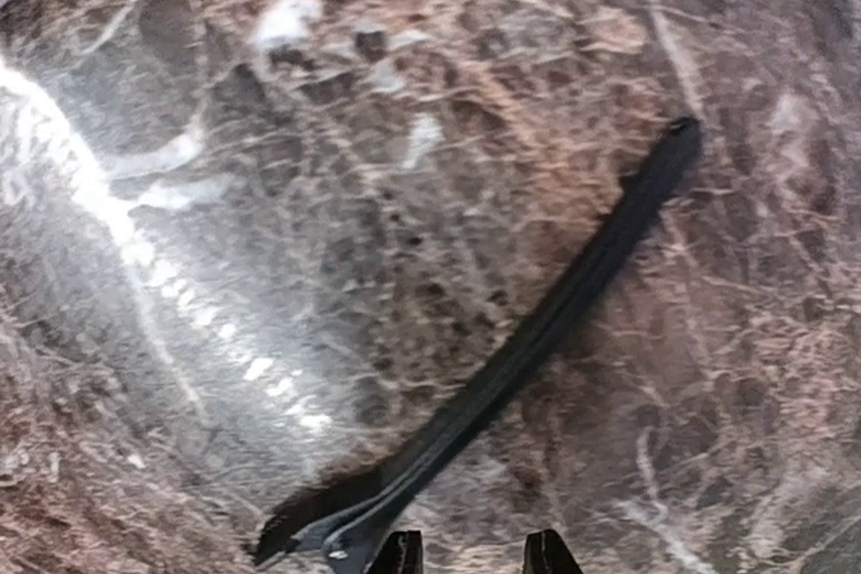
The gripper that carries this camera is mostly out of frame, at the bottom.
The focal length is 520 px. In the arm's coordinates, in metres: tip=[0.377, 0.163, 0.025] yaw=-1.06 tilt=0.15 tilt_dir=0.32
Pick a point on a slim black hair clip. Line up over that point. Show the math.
Slim black hair clip: at (342, 520)
Where the gripper would land: (472, 521)
Offset right in the picture: about -0.028 m
Offset up in the picture: about 0.000 m
Picture right, in the arm's axes = (cos(yaw), sin(yaw)) = (cos(-1.06), sin(-1.06)) = (0.489, -0.872)
Picture up, in the arm's axes = (-sin(yaw), cos(yaw)) = (0.872, 0.489)
Move = offset right * picture right + offset up * picture up = -0.028 * (0.489, -0.872) + 0.000 * (0.872, 0.489) = (-0.014, 0.024) m
Target = tip + move = (0.377, 0.163) + (-0.014, 0.024) = (0.363, 0.187) m
Length of the move = sqrt((-0.014)^2 + 0.024^2) = 0.028 m
Lined up before the move (within 0.02 m)? 0.028 >= 0.02, so no
